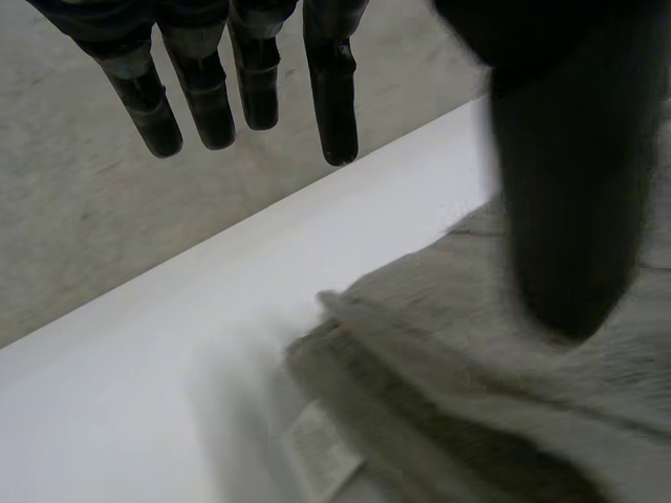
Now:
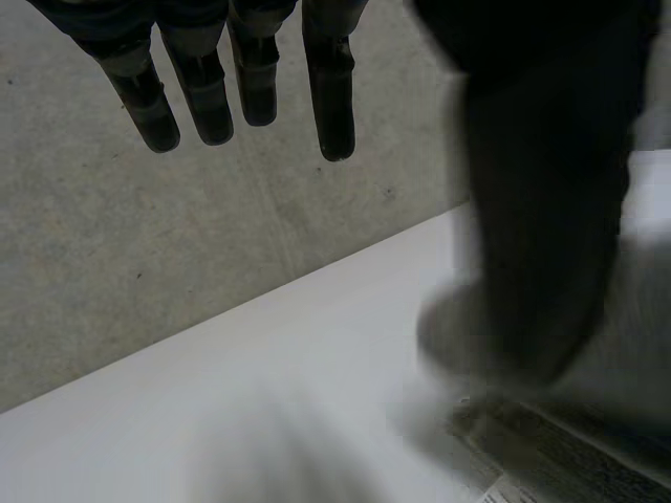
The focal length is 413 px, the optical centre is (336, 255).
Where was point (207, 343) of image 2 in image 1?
[167, 280]
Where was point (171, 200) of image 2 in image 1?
[110, 131]
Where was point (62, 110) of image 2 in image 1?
out of view
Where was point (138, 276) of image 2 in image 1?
[85, 217]
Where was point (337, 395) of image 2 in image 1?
[301, 307]
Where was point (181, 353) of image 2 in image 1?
[141, 293]
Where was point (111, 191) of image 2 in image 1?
[38, 123]
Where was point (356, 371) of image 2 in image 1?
[322, 282]
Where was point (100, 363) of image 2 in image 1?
[55, 313]
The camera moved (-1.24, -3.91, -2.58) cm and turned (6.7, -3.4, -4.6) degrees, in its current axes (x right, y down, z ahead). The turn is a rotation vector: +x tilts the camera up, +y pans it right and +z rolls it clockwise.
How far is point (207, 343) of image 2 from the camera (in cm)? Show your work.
Same point in image 1: (167, 280)
Lens distortion: small
Corrected for the turn = (167, 280) rotated by (-6.7, 3.4, 4.6) degrees = (190, 315)
Parallax in y = 315 − 343 = -28 px
Pixels from centre = 315 − 255 = 60 px
Depth = (focal length × move down − pixels from centre × move ahead) ÷ parallax = (413 × (-3.91) − 60 × (-2.58)) ÷ (-28) = (-1614.83 − (-154.8)) ÷ (-28) = -1460.03 ÷ (-28) = 52.1 cm
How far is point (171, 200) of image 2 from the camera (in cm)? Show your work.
Same point in image 1: (110, 131)
Lens distortion: small
Corrected for the turn = (110, 131) rotated by (-6.7, 3.4, 4.6) degrees = (155, 169)
Parallax in y = 169 − 200 = -31 px
Pixels from centre = 169 − 255 = -86 px
Depth = (focal length × move down − pixels from centre × move ahead) ÷ parallax = (413 × (-3.91) − (-86) × (-2.58)) ÷ (-31) = (-1614.83 − 221.88) ÷ (-31) = -1836.71 ÷ (-31) = 59.2 cm
